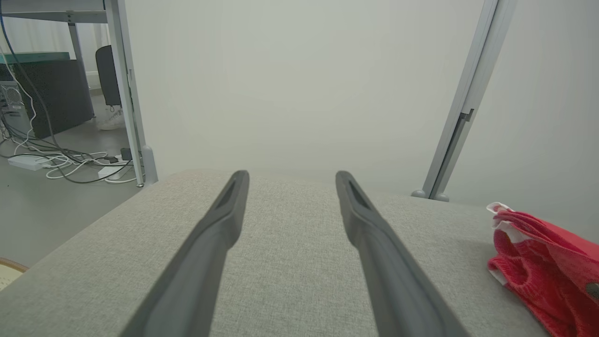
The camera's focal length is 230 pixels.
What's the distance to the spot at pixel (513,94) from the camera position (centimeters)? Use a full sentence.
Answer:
The range from the camera to the spot at pixel (513,94) is 57.4 cm.
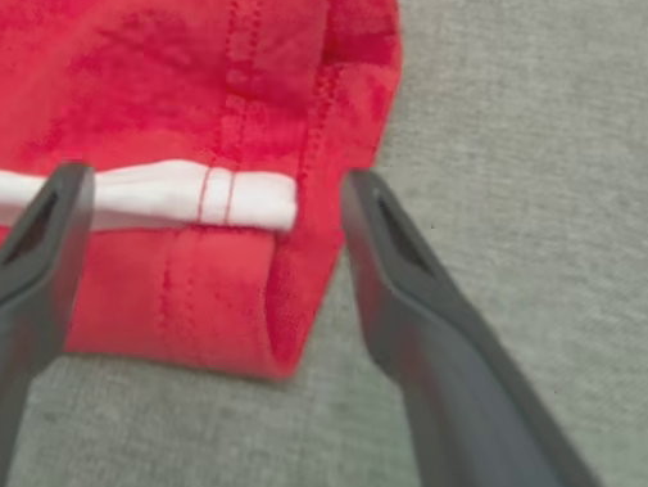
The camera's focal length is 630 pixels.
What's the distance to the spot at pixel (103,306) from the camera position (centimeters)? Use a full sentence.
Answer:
The range from the camera to the spot at pixel (103,306) is 10.9 cm.
